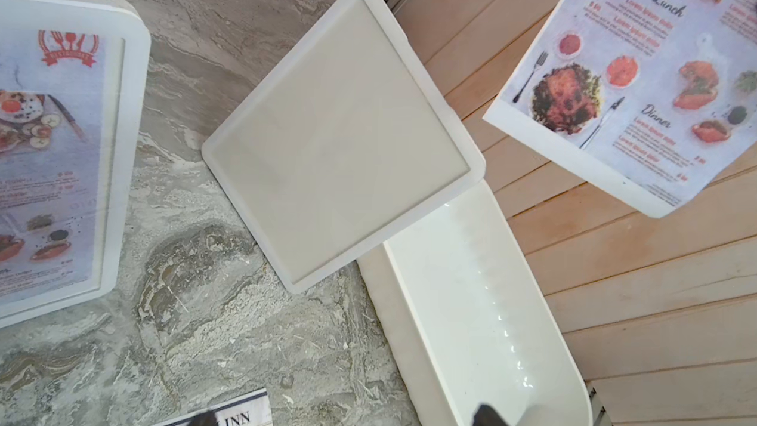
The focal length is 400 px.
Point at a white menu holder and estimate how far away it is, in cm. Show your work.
Location: (344, 150)
Edges: (281, 60), (392, 235)
Size in the image = √((392 - 281)² + (235 - 60)²) = 207 px
Real size ≈ 16.1 cm
Depth = focal length × real size / size in the image = 400 × 16.1 / 207 = 31.1 cm
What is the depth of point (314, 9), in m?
0.59
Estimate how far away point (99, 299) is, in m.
0.30
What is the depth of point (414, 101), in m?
0.29
